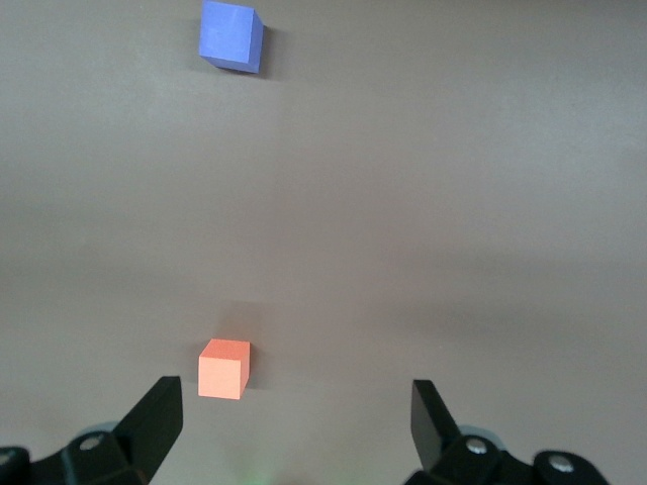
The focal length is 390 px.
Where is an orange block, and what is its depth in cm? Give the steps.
Location: (223, 364)
Endpoints: (221, 397), (226, 340)
Apparent size = sqrt((226 - 221)^2 + (397 - 340)^2) = 57 px
Actual size ≈ 8.2 cm
Depth = focal length * actual size / apparent size = 390 * 8.2 / 57 = 56.1 cm
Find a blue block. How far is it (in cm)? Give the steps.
Location: (233, 27)
Endpoints: (200, 33), (262, 39)
Apparent size = sqrt((262 - 200)^2 + (39 - 33)^2) = 62 px
Actual size ≈ 7.3 cm
Depth = focal length * actual size / apparent size = 390 * 7.3 / 62 = 45.9 cm
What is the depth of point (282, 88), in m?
0.517
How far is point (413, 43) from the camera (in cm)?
50.1
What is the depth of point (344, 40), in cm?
50.2
